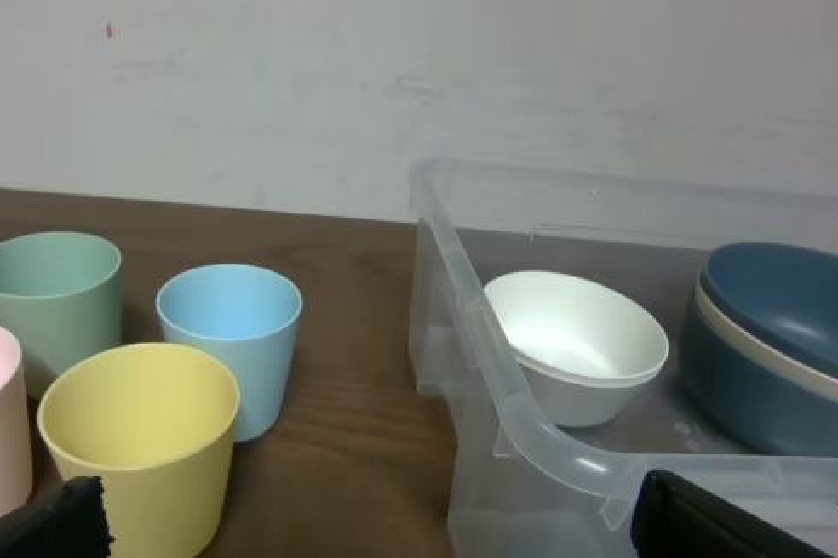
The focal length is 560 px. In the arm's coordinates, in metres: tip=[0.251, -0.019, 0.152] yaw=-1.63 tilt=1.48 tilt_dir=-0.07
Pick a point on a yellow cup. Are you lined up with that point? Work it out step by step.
Yellow cup: at (138, 410)
Spot straight below the gripper: below the picture
Offset right in the picture ≈ -0.091 m
Offset up in the picture ≈ 0.138 m
Picture right, in the arm's axes = (cos(yaw), sin(yaw)) = (cos(-1.63), sin(-1.63)) = (-0.059, -0.998)
Picture up, in the arm's axes = (-sin(yaw), cos(yaw)) = (0.998, -0.059)
Move = offset right × picture right + offset up × picture up = -0.091 × (-0.059, -0.998) + 0.138 × (0.998, -0.059) = (0.143, 0.083) m
Goal = tip + move = (0.251, -0.019) + (0.143, 0.083) = (0.394, 0.064) m
Length of the move = √(0.143² + 0.083²) = 0.165 m
Lined up (within 0.02 m)? 0.165 ≥ 0.02, so no
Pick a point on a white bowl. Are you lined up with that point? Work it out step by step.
White bowl: at (588, 341)
Spot straight below the gripper: below the picture
Offset right in the picture ≈ 0.181 m
Offset up in the picture ≈ 0.259 m
Picture right, in the arm's axes = (cos(yaw), sin(yaw)) = (cos(-1.63), sin(-1.63)) = (-0.059, -0.998)
Picture up, in the arm's axes = (-sin(yaw), cos(yaw)) = (0.998, -0.059)
Move = offset right × picture right + offset up × picture up = 0.181 × (-0.059, -0.998) + 0.259 × (0.998, -0.059) = (0.248, -0.196) m
Goal = tip + move = (0.251, -0.019) + (0.248, -0.196) = (0.499, -0.215) m
Length of the move = √(0.248² + (-0.196)²) = 0.316 m
Lined up (within 0.02 m)? 0.316 ≥ 0.02, so no
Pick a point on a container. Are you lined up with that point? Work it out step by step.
Container: at (625, 232)
Spot straight below the gripper: below the picture
Offset right in the picture ≈ 0.203 m
Offset up in the picture ≈ 0.307 m
Picture right, in the arm's axes = (cos(yaw), sin(yaw)) = (cos(-1.63), sin(-1.63)) = (-0.059, -0.998)
Picture up, in the arm's axes = (-sin(yaw), cos(yaw)) = (0.998, -0.059)
Move = offset right × picture right + offset up × picture up = 0.203 × (-0.059, -0.998) + 0.307 × (0.998, -0.059) = (0.294, -0.221) m
Goal = tip + move = (0.251, -0.019) + (0.294, -0.221) = (0.545, -0.240) m
Length of the move = √(0.294² + (-0.221)²) = 0.368 m
Lined up (within 0.02 m)? 0.368 ≥ 0.02, so no
